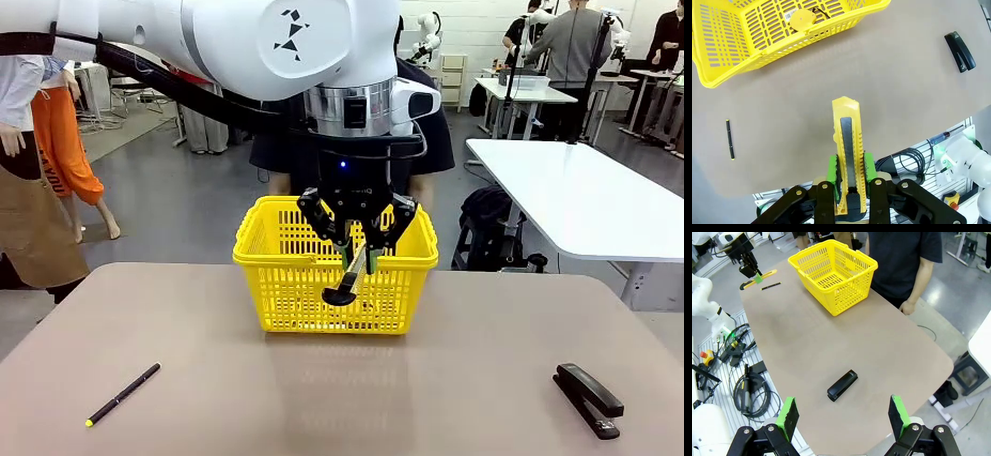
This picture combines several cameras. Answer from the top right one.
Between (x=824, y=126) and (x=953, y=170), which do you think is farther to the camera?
(x=953, y=170)

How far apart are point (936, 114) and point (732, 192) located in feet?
2.406

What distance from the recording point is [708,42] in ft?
0.791

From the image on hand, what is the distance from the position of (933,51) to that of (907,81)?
0.392 feet

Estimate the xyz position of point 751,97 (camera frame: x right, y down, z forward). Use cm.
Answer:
(-24.4, -4.3, 41.8)

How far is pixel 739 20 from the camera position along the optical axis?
350 millimetres

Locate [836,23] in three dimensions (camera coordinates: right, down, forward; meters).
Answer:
(-0.006, -0.124, 0.212)

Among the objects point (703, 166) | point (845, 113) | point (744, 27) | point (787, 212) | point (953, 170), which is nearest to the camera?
point (787, 212)

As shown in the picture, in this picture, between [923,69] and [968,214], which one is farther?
[968,214]

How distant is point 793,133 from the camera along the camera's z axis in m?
0.439

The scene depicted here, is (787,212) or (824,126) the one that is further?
(824,126)

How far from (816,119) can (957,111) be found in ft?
1.360

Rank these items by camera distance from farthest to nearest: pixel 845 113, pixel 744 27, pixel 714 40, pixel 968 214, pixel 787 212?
pixel 968 214 → pixel 744 27 → pixel 714 40 → pixel 845 113 → pixel 787 212

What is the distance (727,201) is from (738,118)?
5.927 ft

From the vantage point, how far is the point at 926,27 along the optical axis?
0.379 meters

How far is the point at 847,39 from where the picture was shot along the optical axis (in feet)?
1.277

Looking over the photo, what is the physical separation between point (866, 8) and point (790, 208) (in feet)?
0.797

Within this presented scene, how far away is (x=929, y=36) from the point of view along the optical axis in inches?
15.13

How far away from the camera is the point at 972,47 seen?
385 mm

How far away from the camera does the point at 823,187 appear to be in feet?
0.340

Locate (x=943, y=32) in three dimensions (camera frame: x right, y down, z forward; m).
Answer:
(0.293, -0.229, 0.380)

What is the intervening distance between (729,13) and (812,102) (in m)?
0.336

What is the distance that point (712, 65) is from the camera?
0.246 metres
